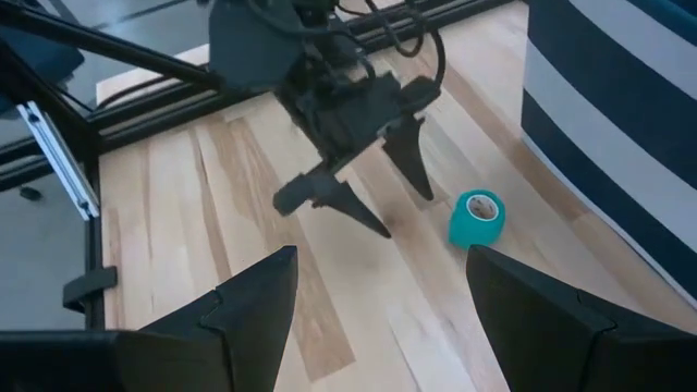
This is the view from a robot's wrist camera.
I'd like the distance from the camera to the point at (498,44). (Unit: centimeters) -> 55 centimeters
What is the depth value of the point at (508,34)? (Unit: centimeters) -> 56 centimeters
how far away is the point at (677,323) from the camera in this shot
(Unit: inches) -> 13 inches
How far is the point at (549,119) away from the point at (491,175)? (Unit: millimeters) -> 93 millimeters
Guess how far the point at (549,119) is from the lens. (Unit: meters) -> 0.35 meters
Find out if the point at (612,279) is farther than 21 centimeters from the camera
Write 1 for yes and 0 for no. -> 1
